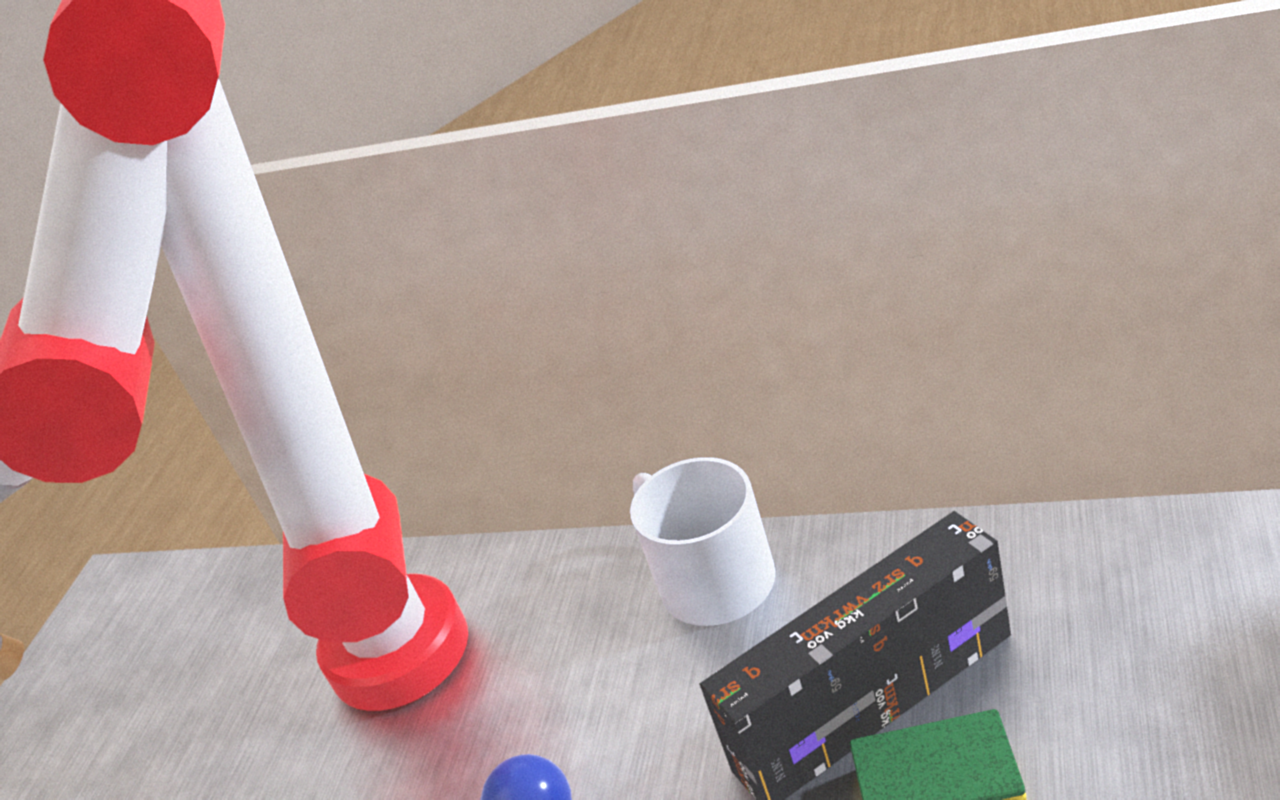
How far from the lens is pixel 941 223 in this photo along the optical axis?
105.1 centimetres

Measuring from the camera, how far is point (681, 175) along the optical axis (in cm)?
106.9

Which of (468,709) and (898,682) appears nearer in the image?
(898,682)

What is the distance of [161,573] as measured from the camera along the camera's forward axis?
113.7 cm

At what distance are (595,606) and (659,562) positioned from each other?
93 millimetres

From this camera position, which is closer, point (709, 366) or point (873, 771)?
point (873, 771)

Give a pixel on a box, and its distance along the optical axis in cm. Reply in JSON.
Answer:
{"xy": [859, 658], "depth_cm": 76.7}

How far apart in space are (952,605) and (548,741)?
0.286 metres

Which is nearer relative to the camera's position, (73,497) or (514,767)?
(514,767)

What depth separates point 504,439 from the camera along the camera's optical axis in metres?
1.306

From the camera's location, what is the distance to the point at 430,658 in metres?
0.924

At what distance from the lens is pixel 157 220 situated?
71.4 centimetres

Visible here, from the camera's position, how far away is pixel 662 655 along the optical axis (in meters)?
0.906

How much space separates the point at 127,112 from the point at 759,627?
0.520 metres

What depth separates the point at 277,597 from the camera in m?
1.069

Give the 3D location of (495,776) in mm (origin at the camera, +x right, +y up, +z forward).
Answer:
(-89, -231, 793)

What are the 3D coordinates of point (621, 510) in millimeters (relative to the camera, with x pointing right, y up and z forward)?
(-19, -115, 1339)

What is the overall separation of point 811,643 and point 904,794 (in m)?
0.099
